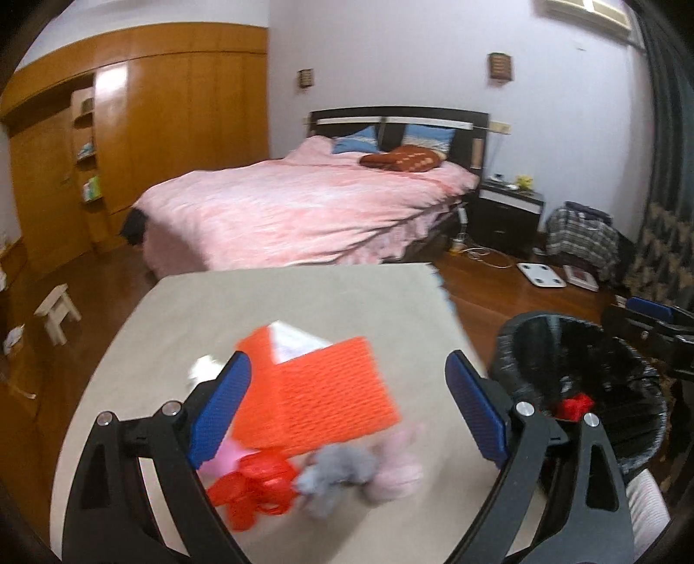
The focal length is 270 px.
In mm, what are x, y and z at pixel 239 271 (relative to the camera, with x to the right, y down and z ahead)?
(-221, -28, 507)

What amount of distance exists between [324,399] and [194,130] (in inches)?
131.54

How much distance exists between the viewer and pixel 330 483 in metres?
0.17

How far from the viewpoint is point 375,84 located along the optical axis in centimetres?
206.1

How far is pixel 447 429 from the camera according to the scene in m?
0.23

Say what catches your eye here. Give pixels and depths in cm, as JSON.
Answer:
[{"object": "bin", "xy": [542, 343], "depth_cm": 36.5}, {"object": "orange tissue box", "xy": [321, 391], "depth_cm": 24.4}, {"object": "beige table", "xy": [304, 300], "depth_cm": 42.8}, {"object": "white scale", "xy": [542, 273], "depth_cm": 147.1}, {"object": "dark nightstand", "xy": [508, 217], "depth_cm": 160.4}, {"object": "crumpled red plastic bag", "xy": [256, 490], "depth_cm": 15.1}]

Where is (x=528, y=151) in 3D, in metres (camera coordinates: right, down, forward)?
(1.420, -1.055, 1.552)

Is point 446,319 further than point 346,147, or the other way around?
point 346,147

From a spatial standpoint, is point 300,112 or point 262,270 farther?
point 300,112

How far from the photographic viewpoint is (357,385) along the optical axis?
25.6 centimetres

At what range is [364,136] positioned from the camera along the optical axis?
223.9cm

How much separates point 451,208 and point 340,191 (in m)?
0.85

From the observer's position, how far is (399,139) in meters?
2.11

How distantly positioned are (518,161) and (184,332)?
91.42 inches

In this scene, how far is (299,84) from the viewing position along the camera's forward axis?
8.063 ft

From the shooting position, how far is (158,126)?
1.95m

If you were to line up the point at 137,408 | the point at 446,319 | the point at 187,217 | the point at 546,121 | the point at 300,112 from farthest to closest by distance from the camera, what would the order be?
1. the point at 300,112
2. the point at 546,121
3. the point at 187,217
4. the point at 446,319
5. the point at 137,408

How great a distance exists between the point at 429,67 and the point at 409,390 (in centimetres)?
254.6
